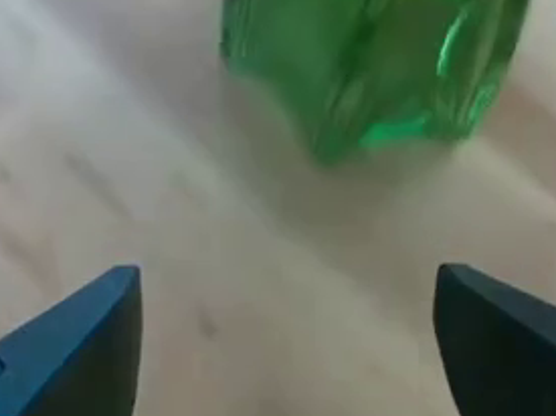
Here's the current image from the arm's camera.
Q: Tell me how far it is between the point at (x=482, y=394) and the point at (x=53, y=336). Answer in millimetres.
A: 58 millimeters
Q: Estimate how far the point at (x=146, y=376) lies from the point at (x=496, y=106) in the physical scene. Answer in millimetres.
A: 101 millimeters
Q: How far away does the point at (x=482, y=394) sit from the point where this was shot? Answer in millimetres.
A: 93 millimeters
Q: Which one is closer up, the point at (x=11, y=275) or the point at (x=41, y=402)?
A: the point at (x=41, y=402)
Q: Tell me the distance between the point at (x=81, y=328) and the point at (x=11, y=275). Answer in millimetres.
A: 76 millimeters
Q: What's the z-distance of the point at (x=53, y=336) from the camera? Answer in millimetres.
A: 77 millimeters
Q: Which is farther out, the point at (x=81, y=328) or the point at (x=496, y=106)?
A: the point at (x=496, y=106)
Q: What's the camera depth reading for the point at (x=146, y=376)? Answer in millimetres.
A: 142 millimeters
